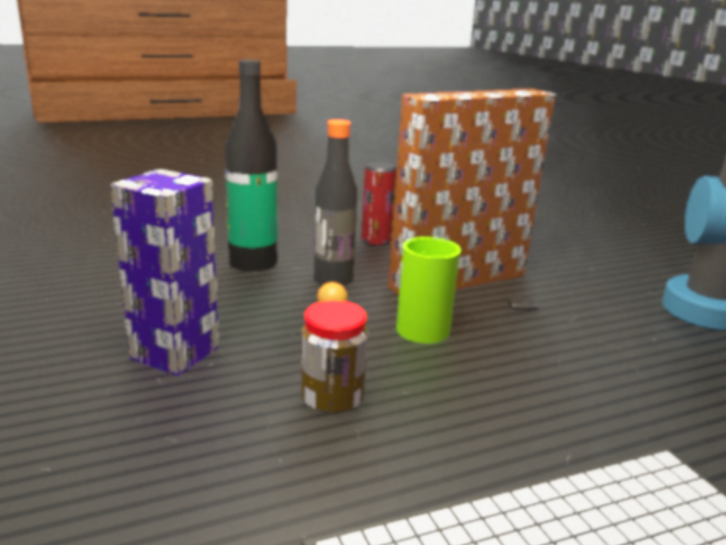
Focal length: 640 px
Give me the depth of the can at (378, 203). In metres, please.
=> The distance between the lens and the can at (378, 203) is 1.057 m.
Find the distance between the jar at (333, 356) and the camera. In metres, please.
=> The camera is separated from the jar at (333, 356) by 0.615 m.
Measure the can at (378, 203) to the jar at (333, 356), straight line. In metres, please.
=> Going straight from the can at (378, 203) to the jar at (333, 356) covers 0.486 m.
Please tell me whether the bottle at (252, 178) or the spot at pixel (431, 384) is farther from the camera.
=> As for the bottle at (252, 178) and the spot at pixel (431, 384), the farther away is the bottle at (252, 178).
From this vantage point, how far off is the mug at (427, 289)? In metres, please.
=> In camera coordinates, the mug at (427, 289) has a depth of 0.763 m.
